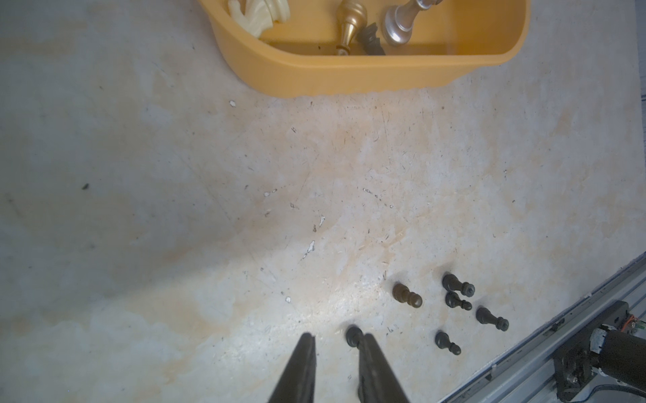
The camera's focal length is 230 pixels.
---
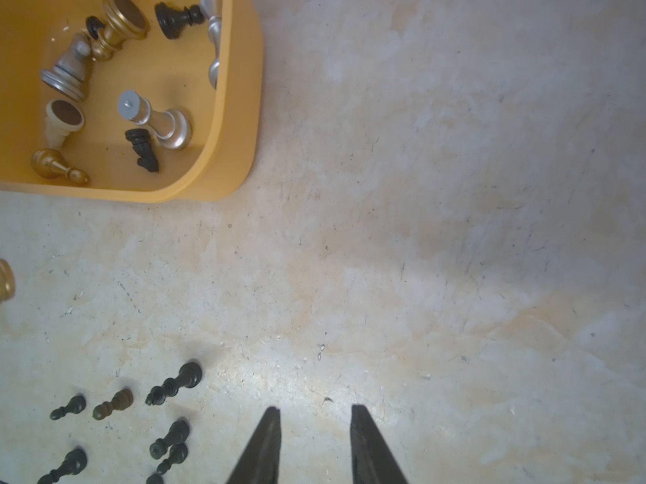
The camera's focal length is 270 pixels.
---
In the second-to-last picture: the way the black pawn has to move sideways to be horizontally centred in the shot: left.
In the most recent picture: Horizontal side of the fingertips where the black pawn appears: left
